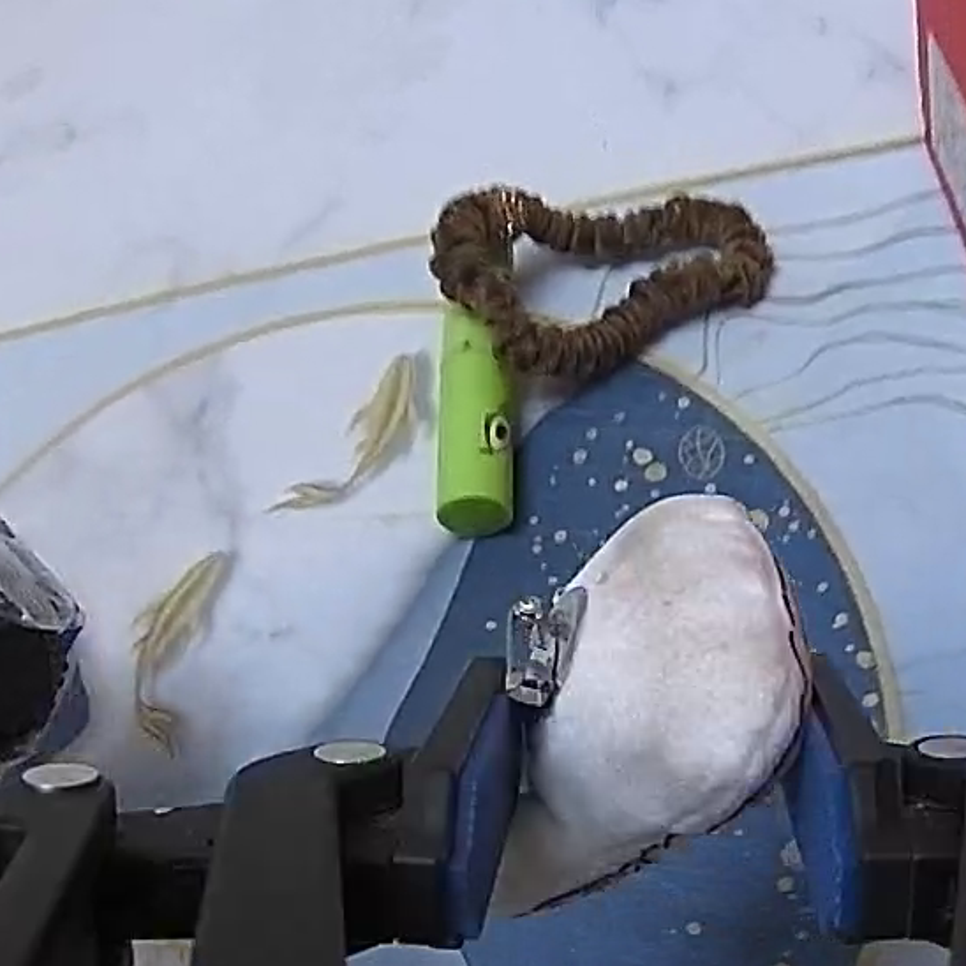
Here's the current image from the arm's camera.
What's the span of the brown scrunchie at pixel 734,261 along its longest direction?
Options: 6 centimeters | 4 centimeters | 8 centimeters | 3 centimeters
8 centimeters
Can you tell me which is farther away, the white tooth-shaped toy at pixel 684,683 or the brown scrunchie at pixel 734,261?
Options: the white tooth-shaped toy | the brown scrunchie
the brown scrunchie
